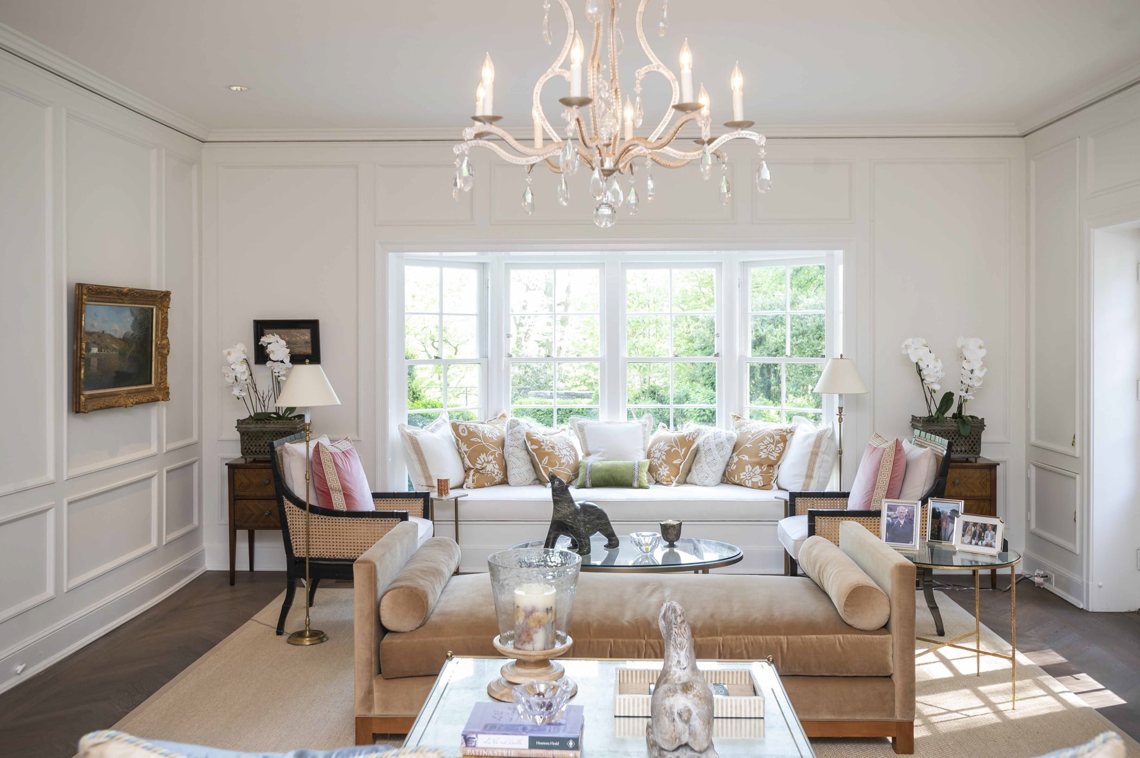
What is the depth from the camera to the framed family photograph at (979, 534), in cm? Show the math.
Opposite edges: (954, 531), (1003, 531)
True size across the view ≈ 19.4 cm
Size in pixels = 1003 - 954 = 49 px
Focal length ≈ 830 px
Depth = focal length × true size / size in pixels = 830 × 19.4 / 49 = 328.6 cm
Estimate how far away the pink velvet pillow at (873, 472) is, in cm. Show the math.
Opposite edges: (892, 439), (868, 509)
True size across the view ≈ 36.7 cm
Size in pixels = √((892 - 868)² + (509 - 439)²) = 74 px
Depth = focal length × true size / size in pixels = 830 × 36.7 / 74 = 411.6 cm
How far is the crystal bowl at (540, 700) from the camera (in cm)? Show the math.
Opposite edges: (512, 690), (576, 690)
True size across the view ≈ 15.7 cm
Size in pixels = 576 - 512 = 64 px
Depth = focal length × true size / size in pixels = 830 × 15.7 / 64 = 203.6 cm
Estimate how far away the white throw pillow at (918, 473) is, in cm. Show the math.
Opposite edges: (906, 438), (902, 499)
True size across the view ≈ 29.9 cm
Size in pixels = √((906 - 902)² + (499 - 438)²) = 61 px
Depth = focal length × true size / size in pixels = 830 × 29.9 / 61 = 406.8 cm
